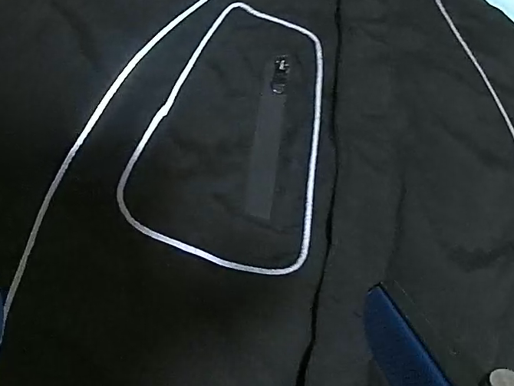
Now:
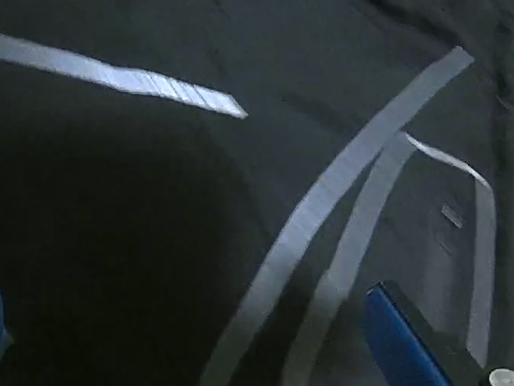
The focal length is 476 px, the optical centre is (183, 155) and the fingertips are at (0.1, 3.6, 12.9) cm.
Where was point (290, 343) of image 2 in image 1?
[124, 173]
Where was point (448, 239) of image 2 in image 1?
[284, 90]
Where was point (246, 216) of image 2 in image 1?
[87, 61]
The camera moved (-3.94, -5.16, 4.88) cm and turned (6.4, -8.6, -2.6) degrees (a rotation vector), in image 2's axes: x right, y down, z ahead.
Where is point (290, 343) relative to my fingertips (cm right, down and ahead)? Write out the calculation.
Same point in image 1: (124, 173)
Lens distortion: too large to triangulate
Estimated depth ~ 18.4 cm
Right of the camera ~ 4.5 cm
Down from the camera ~ 7.8 cm
From the fingertips = (right, down, depth) - fingertips = (4.5, 7.8, 18.4) - (0.1, 3.6, 12.9) = (4.4, 4.2, 5.5) cm
Between the fingers? no
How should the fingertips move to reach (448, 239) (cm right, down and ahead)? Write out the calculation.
Same point in image 1: (284, 90)
Lens distortion: too large to triangulate
Estimated depth ~ 22.2 cm
Right of the camera ~ 14.1 cm
Down from the camera ~ 4.5 cm
From the fingertips = (right, down, depth) - fingertips = (14.1, 4.5, 22.2) - (0.1, 3.6, 12.9) = (14.0, 0.9, 9.3) cm
Between the fingers? no
